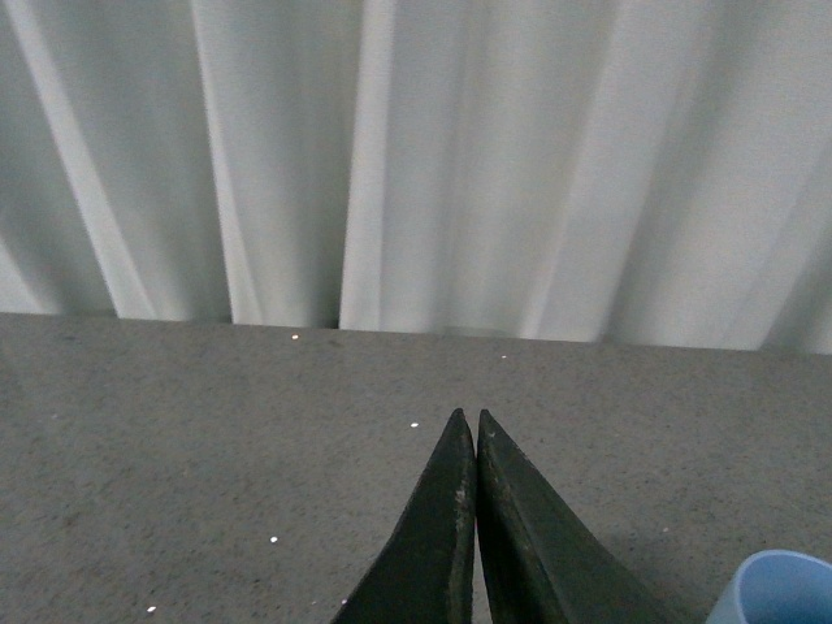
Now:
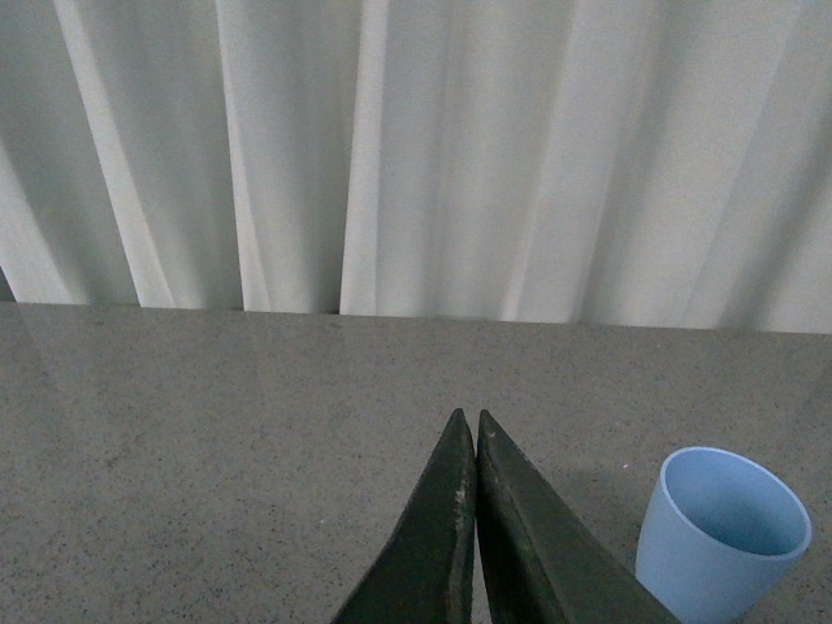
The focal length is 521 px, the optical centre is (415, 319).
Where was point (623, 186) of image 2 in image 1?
[666, 192]
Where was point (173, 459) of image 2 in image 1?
[142, 515]
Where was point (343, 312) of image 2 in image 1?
[343, 327]
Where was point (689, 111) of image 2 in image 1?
[752, 106]
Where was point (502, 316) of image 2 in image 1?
[521, 333]
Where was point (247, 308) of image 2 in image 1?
[236, 321]
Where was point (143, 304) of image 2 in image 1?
[121, 315]
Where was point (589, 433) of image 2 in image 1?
[624, 485]
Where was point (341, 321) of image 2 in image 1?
[340, 338]
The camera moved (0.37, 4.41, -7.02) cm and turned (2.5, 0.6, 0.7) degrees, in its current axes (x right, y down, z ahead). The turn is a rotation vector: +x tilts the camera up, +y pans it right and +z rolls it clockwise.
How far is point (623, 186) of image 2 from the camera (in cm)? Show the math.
Match in image 1: (666, 192)
Lens distortion: small
Without the rotation = (666, 192) rotated by (-2.5, -0.6, -0.7) degrees = (656, 213)
Disparity in x = 656 - 623 = 33 px
Pixels from centre = 656 - 415 = 241 px
Depth = (focal length · move right - pixels from centre · move ahead) / disparity = (521 · 0.37 - 241 · (-7.02)) / 33 = (192.77 - (-1691.82)) / 33 = 1884.59 / 33 = 57.1 cm
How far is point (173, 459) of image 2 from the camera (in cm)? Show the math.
Match in image 1: (142, 515)
Lens distortion: small
Without the rotation = (142, 515) rotated by (-2.5, -0.6, -0.7) degrees = (133, 546)
Disparity in y = 546 - 459 = 87 px
Pixels from centre = 546 - 319 = 227 px
Depth = (focal length · move down - pixels from centre · move ahead) / disparity = (521 · 4.41 - 227 · (-7.02)) / 87 = (2297.61 - (-1593.54)) / 87 = 3891.15 / 87 = 44.7 cm
